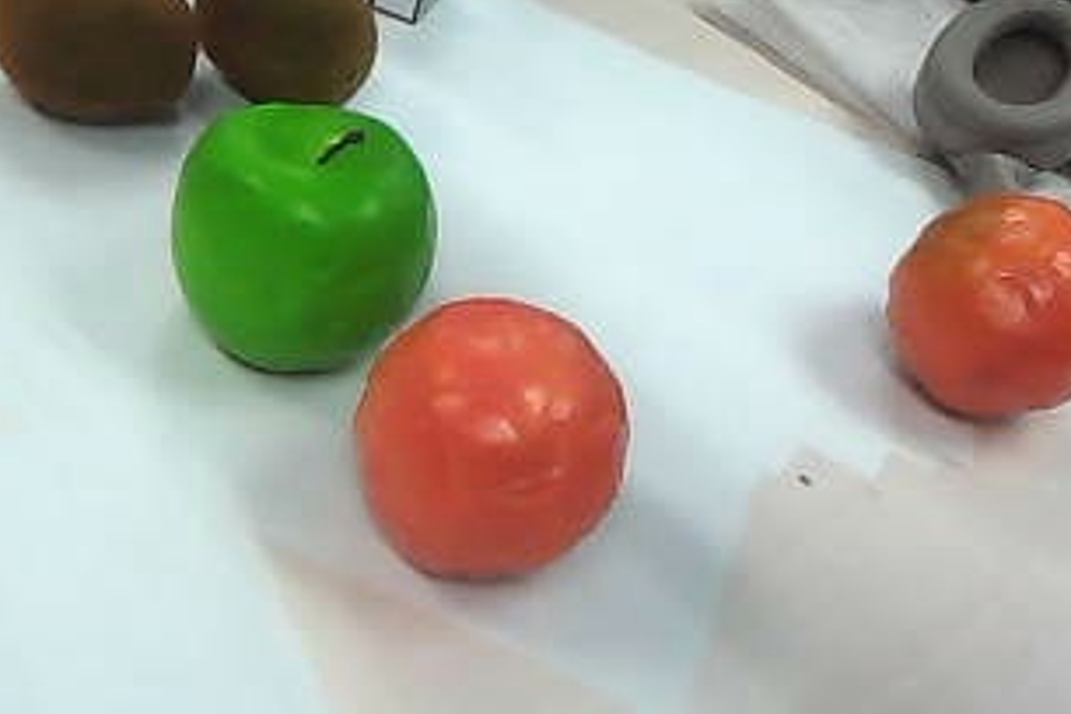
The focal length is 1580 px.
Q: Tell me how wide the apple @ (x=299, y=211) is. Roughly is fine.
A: around 8 centimetres
